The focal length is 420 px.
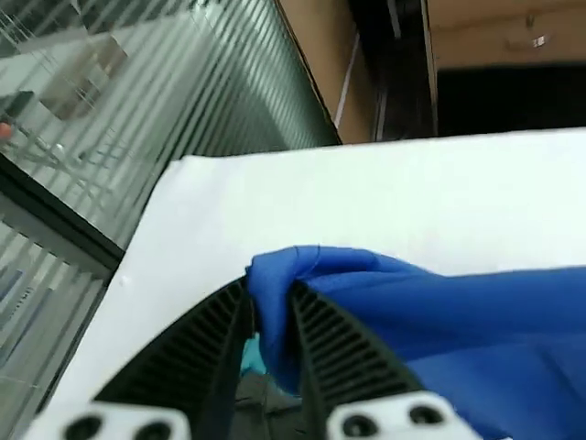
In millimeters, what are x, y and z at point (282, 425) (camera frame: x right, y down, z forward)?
(-2, 178, 354)

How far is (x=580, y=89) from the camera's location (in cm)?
98.2

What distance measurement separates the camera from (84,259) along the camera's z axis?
20.56 inches

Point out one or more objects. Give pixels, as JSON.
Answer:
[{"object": "blue shirt", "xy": [440, 311]}]

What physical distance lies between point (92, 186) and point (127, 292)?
14.7 cm

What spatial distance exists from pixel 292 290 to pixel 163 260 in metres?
0.42

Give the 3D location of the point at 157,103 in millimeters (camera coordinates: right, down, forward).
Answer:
(-195, -171, 641)

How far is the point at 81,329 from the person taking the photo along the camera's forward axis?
50.7cm

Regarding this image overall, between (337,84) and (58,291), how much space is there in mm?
915

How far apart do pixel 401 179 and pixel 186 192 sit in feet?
0.93

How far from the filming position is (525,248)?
0.40 m

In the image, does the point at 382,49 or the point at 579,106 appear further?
the point at 382,49

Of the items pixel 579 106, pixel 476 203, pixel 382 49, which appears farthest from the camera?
pixel 382 49

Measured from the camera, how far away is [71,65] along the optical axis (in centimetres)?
52.3

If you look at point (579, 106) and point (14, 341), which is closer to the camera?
point (14, 341)

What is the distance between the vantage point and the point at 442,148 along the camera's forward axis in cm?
48.7

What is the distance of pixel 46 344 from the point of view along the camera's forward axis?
486 mm

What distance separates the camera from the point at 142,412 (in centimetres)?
7.3
